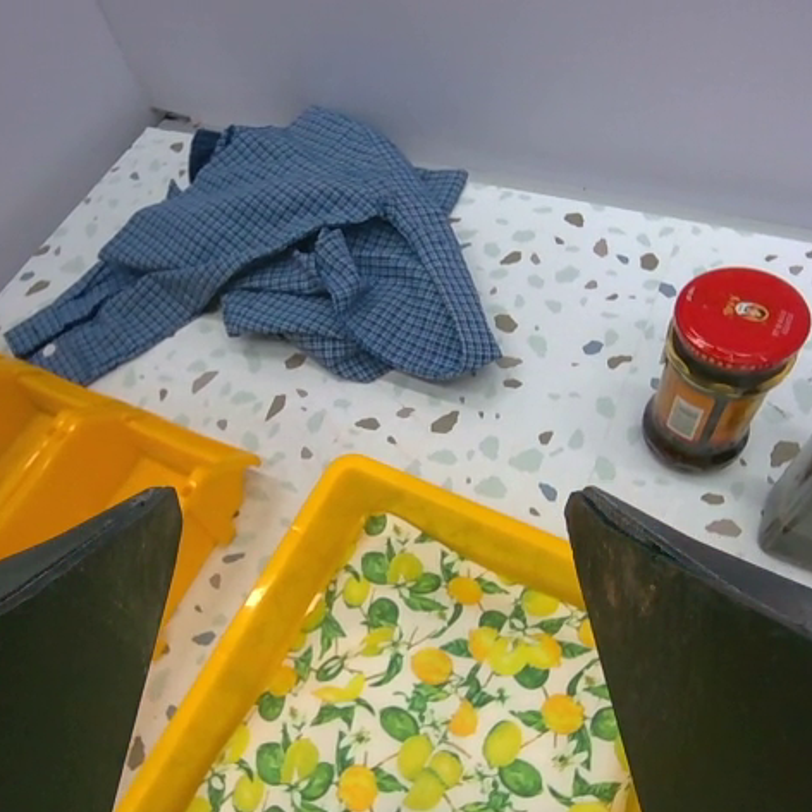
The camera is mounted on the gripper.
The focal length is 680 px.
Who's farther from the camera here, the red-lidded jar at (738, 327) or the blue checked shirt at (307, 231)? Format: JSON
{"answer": "blue checked shirt"}
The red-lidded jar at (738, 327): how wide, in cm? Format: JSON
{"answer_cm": 5.8}
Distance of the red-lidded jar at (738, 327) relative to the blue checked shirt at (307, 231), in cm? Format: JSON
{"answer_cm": 32.7}
